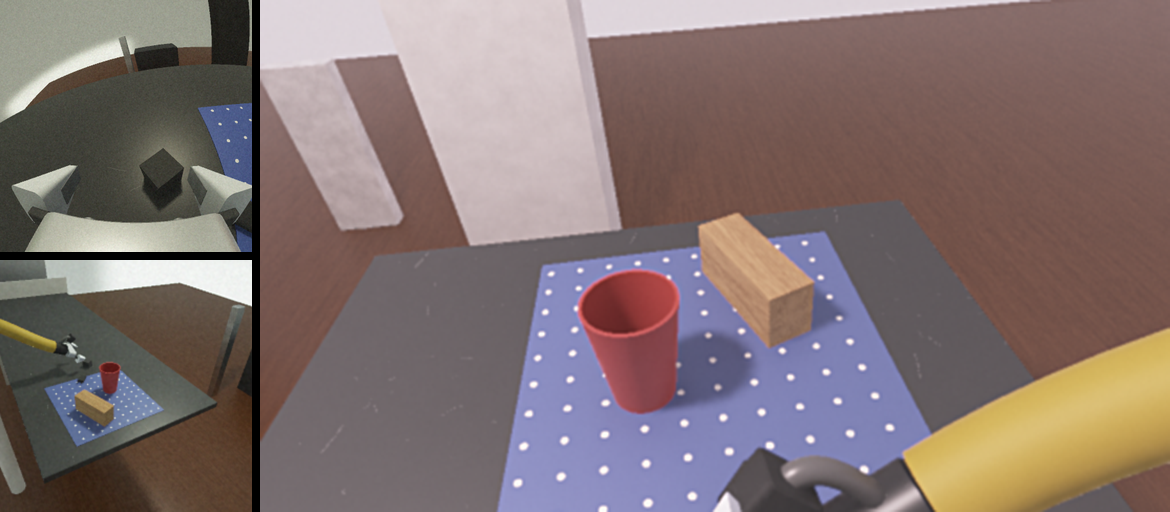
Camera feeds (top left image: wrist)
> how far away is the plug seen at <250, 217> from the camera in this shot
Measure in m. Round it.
About 0.06 metres
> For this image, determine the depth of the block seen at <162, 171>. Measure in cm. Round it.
About 12 centimetres
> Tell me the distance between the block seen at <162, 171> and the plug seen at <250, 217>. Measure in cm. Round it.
About 12 centimetres
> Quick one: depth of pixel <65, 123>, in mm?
About 308 millimetres
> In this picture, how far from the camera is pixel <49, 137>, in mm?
About 288 millimetres
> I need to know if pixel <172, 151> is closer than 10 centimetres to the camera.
Nope
